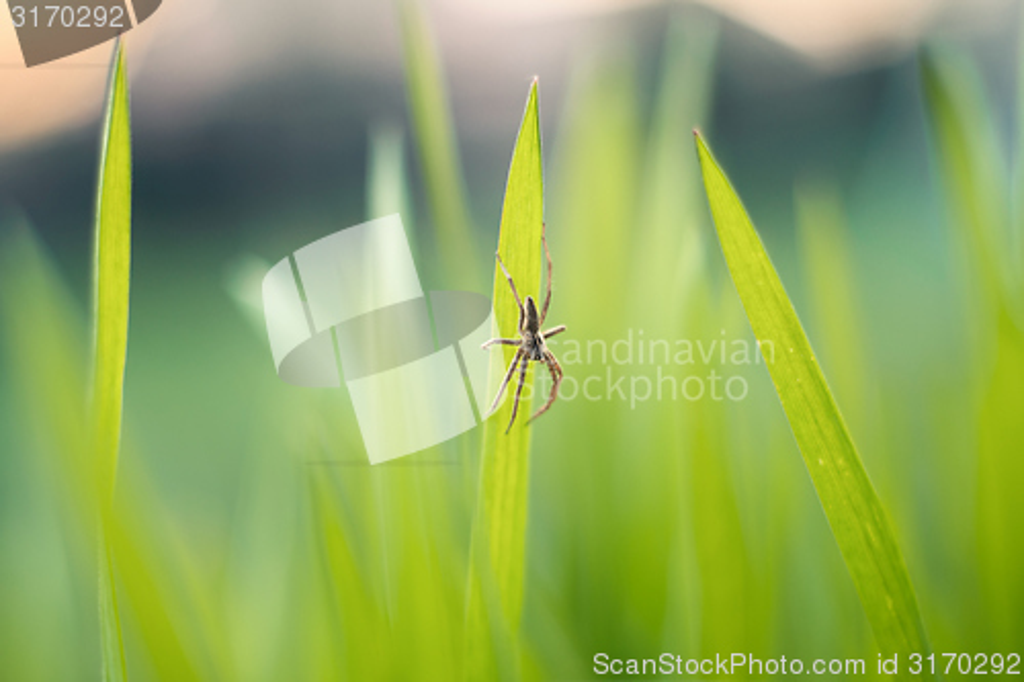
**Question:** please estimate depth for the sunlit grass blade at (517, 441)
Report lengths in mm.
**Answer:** 100

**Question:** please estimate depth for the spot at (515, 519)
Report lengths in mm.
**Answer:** 99

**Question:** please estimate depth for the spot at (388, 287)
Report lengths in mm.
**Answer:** 143

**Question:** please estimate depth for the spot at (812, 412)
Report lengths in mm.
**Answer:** 80

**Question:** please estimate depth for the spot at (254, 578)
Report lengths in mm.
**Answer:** 134

